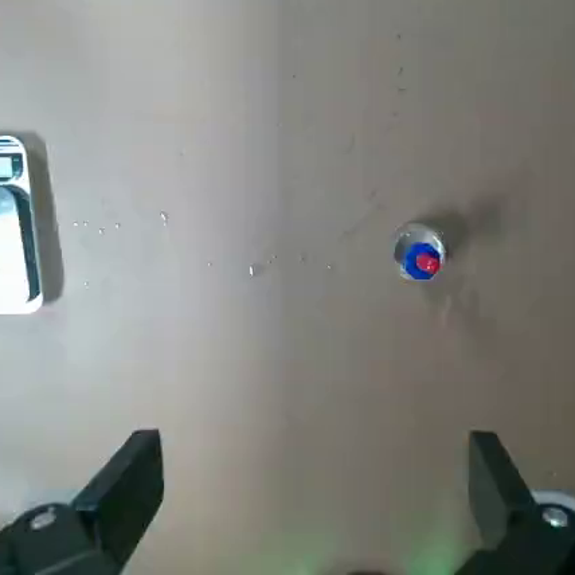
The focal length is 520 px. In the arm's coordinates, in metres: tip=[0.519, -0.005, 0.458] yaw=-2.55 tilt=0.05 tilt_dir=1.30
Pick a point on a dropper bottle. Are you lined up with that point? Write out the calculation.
Dropper bottle: at (421, 257)
Going straight down, the gripper lands at: (357, 244)
Offset right in the image ≈ 0.063 m
Offset up in the image ≈ 0.001 m
Image right, in the arm's axes = (cos(yaw), sin(yaw)) = (cos(-2.55), sin(-2.55)) = (-0.830, -0.558)
Image up, in the arm's axes = (-sin(yaw), cos(yaw)) = (0.558, -0.830)
Move = offset right * image right + offset up * image up = 0.063 * (-0.830, -0.558) + 0.001 * (0.558, -0.830) = (-0.052, -0.036) m
Goal = tip + move = (0.519, -0.005) + (-0.052, -0.036) = (0.467, -0.041) m
Length of the move = sqrt((-0.052)^2 + (-0.036)^2) = 0.063 m
Lined up (within 0.02 m)? 0.063 >= 0.02, so no
